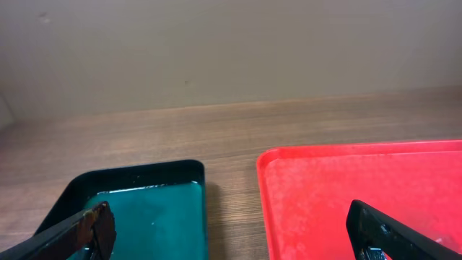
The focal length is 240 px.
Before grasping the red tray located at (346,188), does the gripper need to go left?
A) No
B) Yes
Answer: A
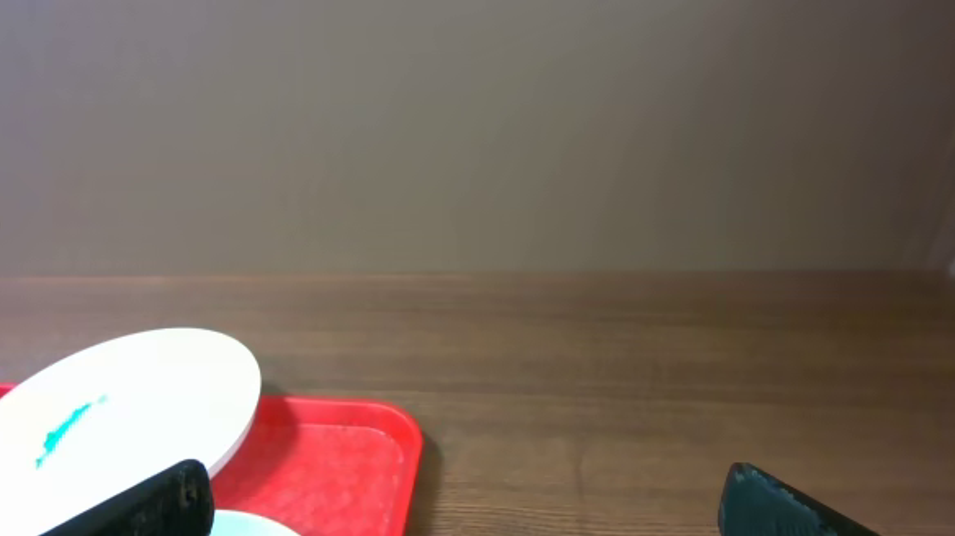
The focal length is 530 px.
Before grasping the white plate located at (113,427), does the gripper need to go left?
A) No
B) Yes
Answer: B
